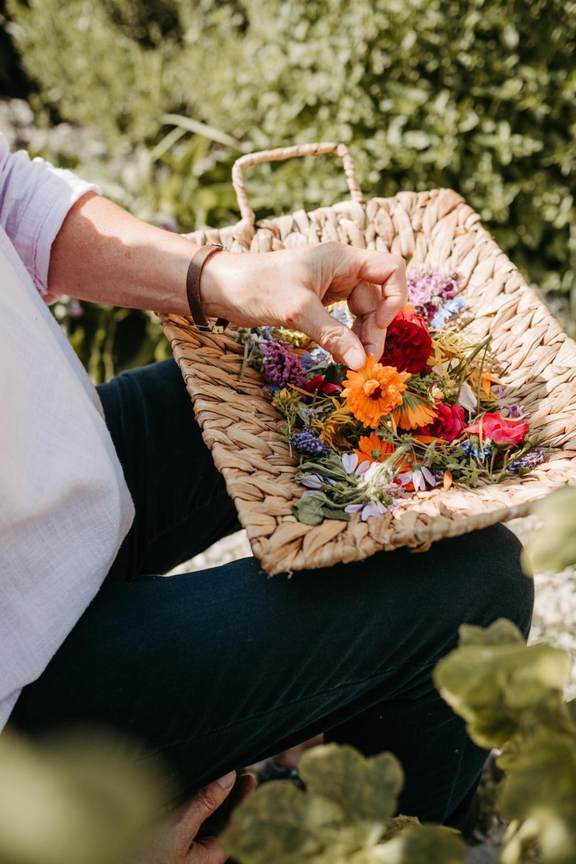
Query: Give me the depth of the green leaf at pixel (502, 683). Report lengths in m.
Result: 0.478 m
Query: What's the depth to the point at (1, 417)? Report lengths in m.
Result: 0.678 m
Query: Depth order question: does the leather bracelet come after the point at (360, 534) going away from the camera?
Result: Yes
